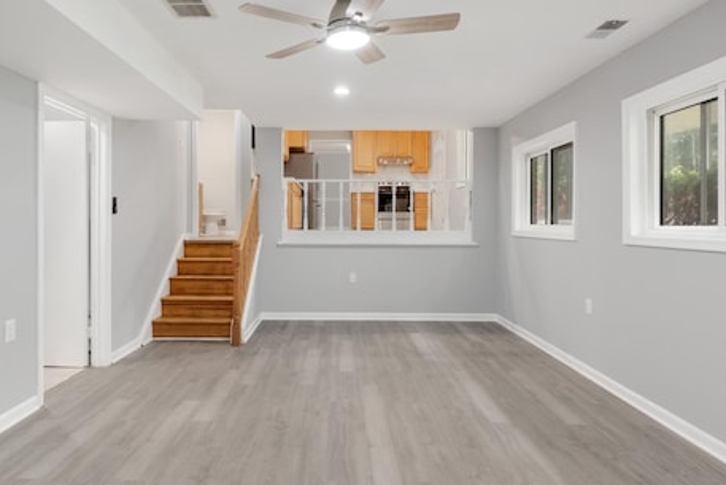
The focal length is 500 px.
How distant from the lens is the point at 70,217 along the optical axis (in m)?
3.85

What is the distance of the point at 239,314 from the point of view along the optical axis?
15.6 feet

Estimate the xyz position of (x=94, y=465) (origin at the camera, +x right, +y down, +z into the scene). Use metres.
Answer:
(-1.28, 1.06, 2.35)

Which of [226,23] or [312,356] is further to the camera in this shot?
[312,356]

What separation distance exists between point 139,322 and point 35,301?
1.60 m

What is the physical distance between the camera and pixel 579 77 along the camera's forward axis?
3.96 meters

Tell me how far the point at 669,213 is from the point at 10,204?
13.2 ft

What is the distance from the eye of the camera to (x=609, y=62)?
355 centimetres

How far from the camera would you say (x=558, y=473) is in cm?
237

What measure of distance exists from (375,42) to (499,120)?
2.87 m

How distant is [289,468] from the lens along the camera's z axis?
93.1 inches

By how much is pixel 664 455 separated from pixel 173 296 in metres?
4.29

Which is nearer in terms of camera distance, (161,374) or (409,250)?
(161,374)

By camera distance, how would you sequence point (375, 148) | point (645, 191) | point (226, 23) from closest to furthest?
point (226, 23)
point (645, 191)
point (375, 148)

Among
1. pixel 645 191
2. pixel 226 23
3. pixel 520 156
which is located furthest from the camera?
pixel 520 156

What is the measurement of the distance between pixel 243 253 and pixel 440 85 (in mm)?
2466

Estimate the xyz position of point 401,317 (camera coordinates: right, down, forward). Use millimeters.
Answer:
(449, 894, 6080)

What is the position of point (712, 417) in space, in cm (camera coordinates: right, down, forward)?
(176, 88, 264)

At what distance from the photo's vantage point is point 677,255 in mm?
2911

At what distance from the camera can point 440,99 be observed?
4.58m

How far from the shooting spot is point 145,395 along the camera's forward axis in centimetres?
333

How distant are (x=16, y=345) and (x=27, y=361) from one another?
0.51 ft

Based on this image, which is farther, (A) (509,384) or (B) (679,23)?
(A) (509,384)
